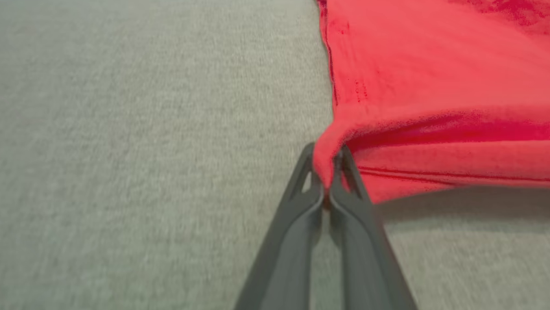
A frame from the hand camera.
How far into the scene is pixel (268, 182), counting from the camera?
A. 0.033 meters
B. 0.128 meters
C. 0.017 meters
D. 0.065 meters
B
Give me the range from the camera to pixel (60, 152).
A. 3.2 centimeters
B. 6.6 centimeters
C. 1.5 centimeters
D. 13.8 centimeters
D
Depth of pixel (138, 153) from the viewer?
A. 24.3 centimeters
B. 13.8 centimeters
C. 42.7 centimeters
B
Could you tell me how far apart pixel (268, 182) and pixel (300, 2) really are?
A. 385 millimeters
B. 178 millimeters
B
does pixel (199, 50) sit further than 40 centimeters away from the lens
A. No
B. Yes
A
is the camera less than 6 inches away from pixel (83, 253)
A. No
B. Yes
B
